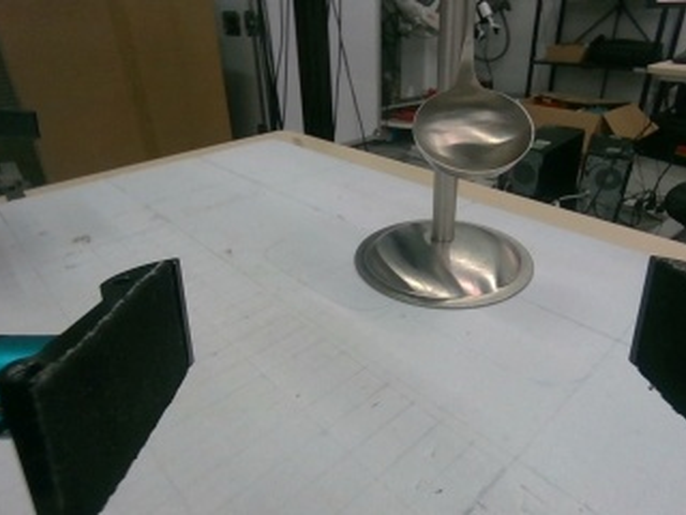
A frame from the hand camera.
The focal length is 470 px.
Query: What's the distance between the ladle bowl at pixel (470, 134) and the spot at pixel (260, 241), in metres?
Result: 0.221 metres
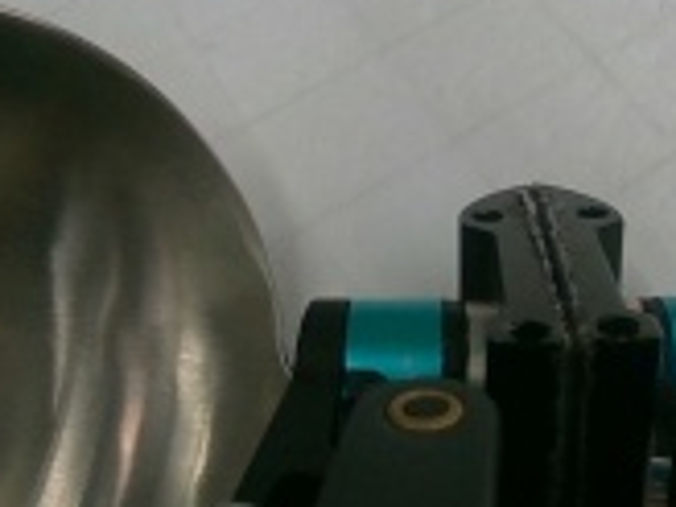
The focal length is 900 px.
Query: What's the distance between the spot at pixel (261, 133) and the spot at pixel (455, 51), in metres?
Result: 0.031 metres
